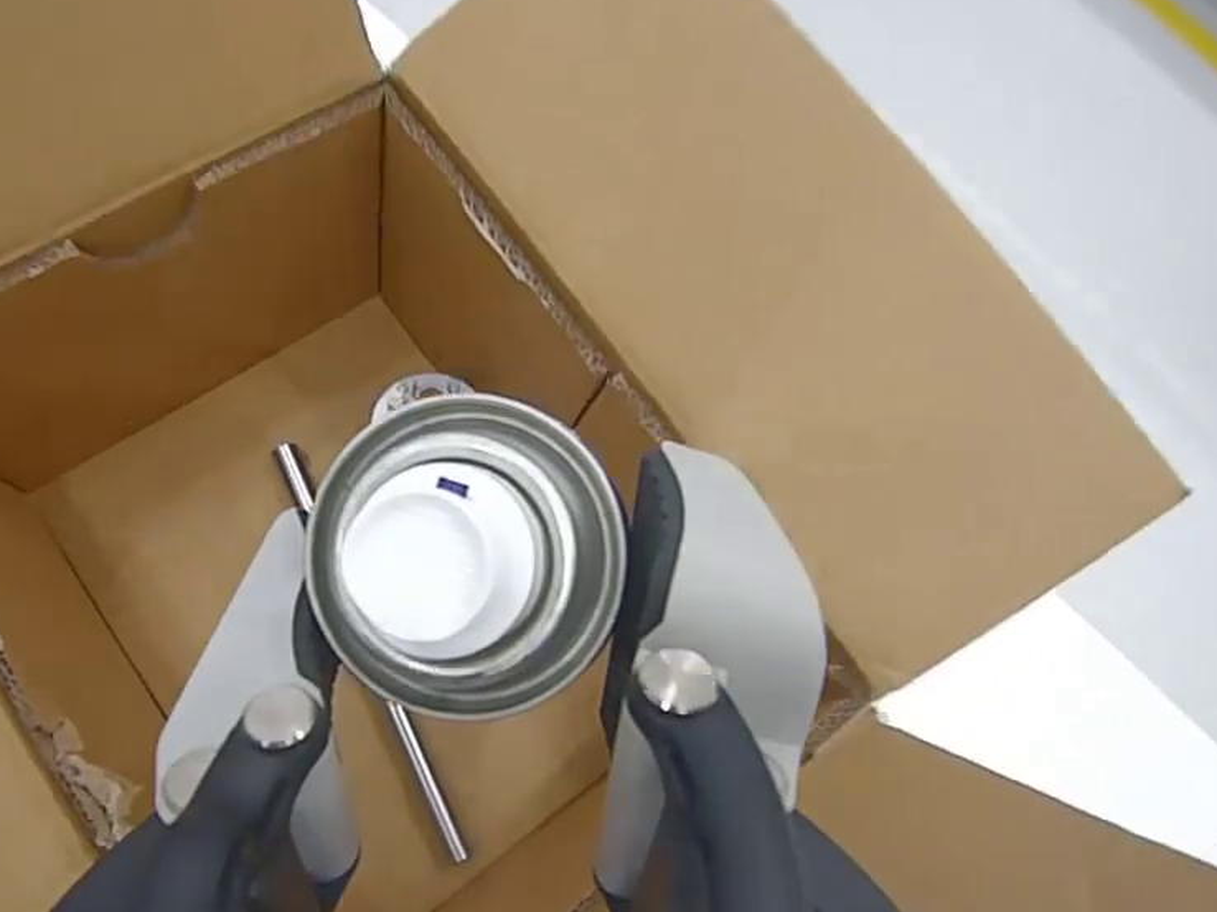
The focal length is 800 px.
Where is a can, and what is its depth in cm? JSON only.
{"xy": [465, 533], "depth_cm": 9.2}
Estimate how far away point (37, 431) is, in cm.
36.2
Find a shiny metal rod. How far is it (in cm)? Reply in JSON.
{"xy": [289, 460], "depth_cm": 40.9}
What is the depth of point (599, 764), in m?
0.399
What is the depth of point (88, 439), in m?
0.392
